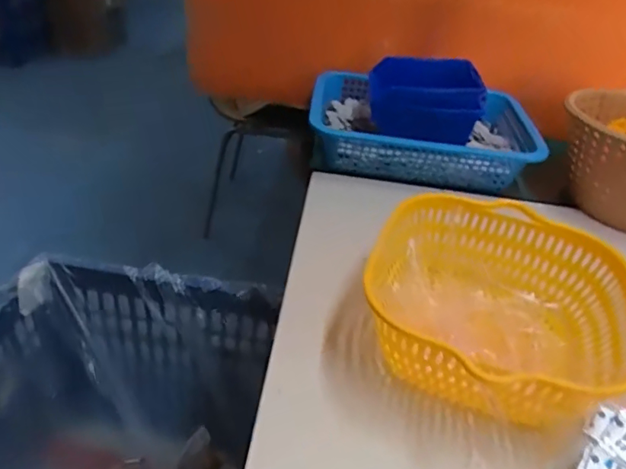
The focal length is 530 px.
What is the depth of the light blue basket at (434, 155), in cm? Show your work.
Endpoints: (308, 117), (549, 149)
Actual size ≈ 32.4 cm
Size in pixels = √((549 − 308)² + (149 − 117)²) = 243 px
Distance = focal length × actual size ÷ size in pixels = 530 × 32.4 ÷ 243 = 70.7 cm
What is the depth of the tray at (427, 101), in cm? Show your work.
Endpoints: (369, 100), (486, 100)
Actual size ≈ 14.8 cm
Size in pixels = 486 − 369 = 117 px
Distance = focal length × actual size ÷ size in pixels = 530 × 14.8 ÷ 117 = 67.0 cm
